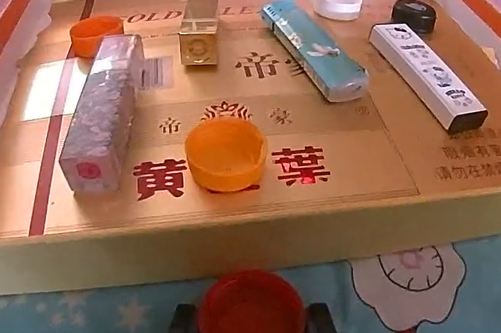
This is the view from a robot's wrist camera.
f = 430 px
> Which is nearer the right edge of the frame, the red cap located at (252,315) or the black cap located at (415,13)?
the black cap
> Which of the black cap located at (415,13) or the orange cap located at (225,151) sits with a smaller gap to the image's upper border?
the black cap
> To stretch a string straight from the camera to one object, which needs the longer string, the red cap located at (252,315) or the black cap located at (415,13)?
the black cap
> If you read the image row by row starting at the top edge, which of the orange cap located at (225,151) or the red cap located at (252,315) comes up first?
the orange cap
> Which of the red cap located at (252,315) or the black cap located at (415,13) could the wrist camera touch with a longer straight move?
the black cap
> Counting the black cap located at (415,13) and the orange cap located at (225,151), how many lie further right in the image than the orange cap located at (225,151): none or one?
one
